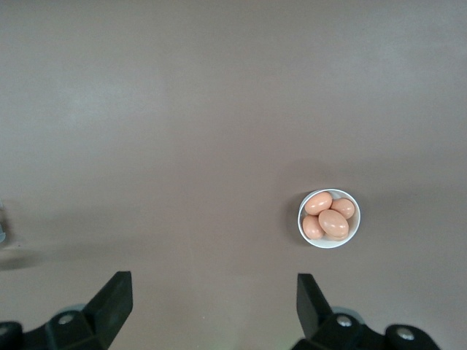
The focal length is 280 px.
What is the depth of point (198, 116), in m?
0.539
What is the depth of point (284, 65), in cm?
52.0
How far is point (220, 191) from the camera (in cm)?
56.8
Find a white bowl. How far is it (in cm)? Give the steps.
Pixel: (326, 243)
Edge pixels: (298, 218), (360, 218)
Span in pixels = 360 - 298 = 62 px
Physical span ≈ 11.6 cm
Depth = focal length × physical span / span in pixels = 280 × 11.6 / 62 = 52.4 cm
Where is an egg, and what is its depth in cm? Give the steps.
Pixel: (319, 202)
Edge pixels: (305, 211), (331, 196)
Span in pixels = √((331 - 305)² + (211 - 196)²) = 30 px
Physical span ≈ 5.5 cm
Depth = focal length × physical span / span in pixels = 280 × 5.5 / 30 = 51.3 cm
